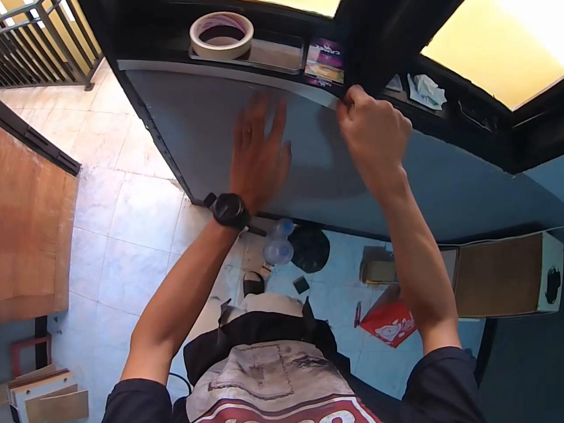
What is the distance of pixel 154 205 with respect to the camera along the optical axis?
139.3cm

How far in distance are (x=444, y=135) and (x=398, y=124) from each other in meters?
0.211

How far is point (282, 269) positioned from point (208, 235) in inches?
42.82

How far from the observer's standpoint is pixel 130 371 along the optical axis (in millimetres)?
288

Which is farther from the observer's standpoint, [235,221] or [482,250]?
[482,250]

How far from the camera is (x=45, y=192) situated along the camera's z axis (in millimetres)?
967

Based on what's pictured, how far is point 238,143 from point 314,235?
107.8cm

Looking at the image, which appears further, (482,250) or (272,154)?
(482,250)

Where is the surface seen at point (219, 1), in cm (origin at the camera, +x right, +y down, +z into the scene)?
(-8.9, -31.8, 30.8)

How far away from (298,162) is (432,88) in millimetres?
396

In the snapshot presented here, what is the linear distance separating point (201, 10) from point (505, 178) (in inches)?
28.22

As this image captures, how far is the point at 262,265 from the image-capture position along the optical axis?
1405 millimetres

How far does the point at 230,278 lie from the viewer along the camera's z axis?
1.361 meters

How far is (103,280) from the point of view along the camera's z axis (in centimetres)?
123.1

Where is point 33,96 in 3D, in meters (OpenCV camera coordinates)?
(-2.001, -0.944, 1.327)

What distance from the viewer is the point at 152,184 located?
55.82 inches

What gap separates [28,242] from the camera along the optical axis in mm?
855

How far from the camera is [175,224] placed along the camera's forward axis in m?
1.399

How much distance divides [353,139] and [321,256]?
113.6 cm

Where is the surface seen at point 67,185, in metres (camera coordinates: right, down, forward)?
(-1.215, -0.146, 1.170)
